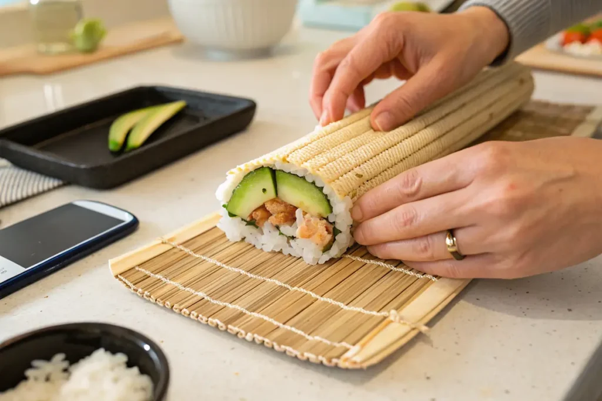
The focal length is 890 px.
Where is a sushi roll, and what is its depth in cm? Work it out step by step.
Pixel: (353, 167)
Edges: (226, 231), (531, 77)
Apparent span = sqrt((531 - 226)^2 + (231 - 77)^2) = 342 px
Real span ≈ 20.7 cm
Distance = focal length * real span / apparent span = 890 * 20.7 / 342 = 53.9 cm
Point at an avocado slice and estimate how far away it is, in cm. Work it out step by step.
Pixel: (151, 123)
Edges: (125, 146), (183, 100)
Apparent span = sqrt((183 - 125)^2 + (146 - 100)^2) = 74 px
Real span ≈ 5.8 cm
Distance = focal length * real span / apparent span = 890 * 5.8 / 74 = 69.8 cm
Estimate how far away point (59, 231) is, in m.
0.558
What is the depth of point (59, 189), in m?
0.632
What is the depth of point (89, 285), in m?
0.516
